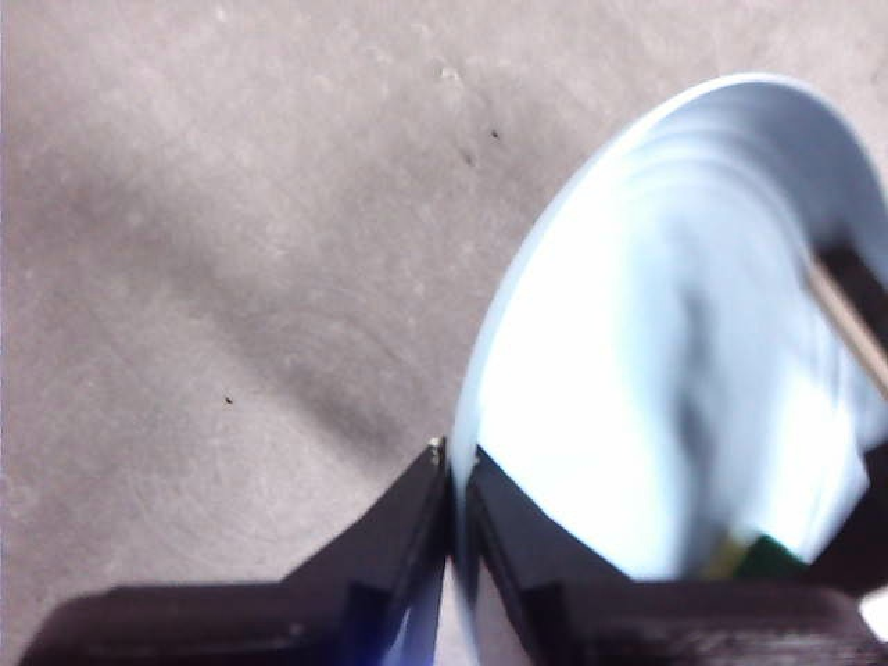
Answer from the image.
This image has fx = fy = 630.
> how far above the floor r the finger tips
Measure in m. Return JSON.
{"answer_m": 0.136}
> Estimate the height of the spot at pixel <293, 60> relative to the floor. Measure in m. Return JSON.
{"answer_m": 0.000}
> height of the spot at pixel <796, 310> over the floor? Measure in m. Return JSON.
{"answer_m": 0.101}
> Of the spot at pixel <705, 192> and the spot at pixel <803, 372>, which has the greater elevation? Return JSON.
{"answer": "spot at pixel <705, 192>"}
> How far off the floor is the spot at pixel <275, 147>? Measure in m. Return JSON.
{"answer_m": 0.000}
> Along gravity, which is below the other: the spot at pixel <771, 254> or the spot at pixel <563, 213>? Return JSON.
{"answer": "spot at pixel <771, 254>"}
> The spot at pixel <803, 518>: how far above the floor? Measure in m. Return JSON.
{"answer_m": 0.093}
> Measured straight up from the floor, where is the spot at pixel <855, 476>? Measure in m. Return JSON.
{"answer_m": 0.094}
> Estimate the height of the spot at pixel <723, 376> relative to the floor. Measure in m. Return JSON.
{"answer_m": 0.100}
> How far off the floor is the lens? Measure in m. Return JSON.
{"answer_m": 0.266}
